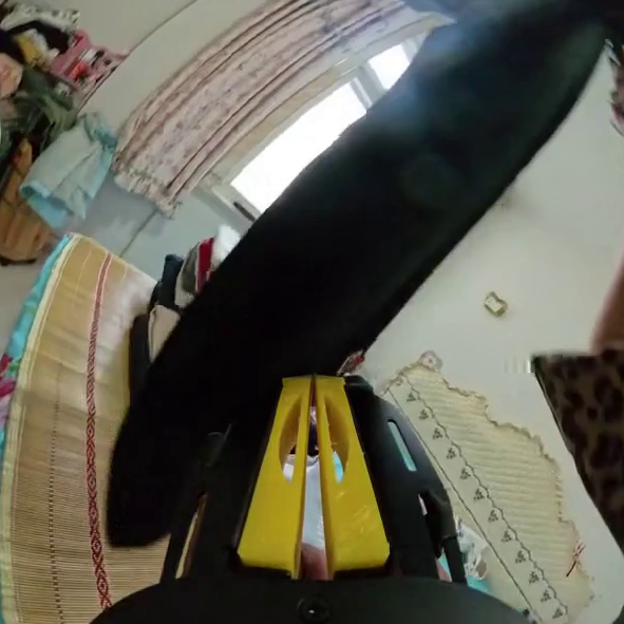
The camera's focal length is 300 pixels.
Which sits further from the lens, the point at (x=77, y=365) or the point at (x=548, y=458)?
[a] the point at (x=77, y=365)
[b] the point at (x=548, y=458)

b

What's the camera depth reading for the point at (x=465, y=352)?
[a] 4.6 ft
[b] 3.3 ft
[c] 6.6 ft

c

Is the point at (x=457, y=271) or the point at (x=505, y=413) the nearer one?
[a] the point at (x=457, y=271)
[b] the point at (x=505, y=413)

b

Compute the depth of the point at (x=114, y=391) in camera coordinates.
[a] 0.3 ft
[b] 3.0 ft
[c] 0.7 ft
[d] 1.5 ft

d

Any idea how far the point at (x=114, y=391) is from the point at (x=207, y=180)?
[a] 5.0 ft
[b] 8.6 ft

a

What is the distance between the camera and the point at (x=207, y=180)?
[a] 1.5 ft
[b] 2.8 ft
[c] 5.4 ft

c

